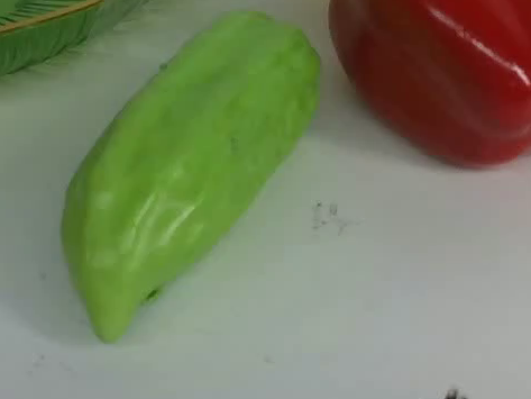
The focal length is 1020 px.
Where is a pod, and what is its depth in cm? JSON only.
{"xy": [185, 163], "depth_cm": 27.6}
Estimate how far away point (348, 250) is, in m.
0.301
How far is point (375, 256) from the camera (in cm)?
29.9
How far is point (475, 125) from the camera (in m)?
0.306
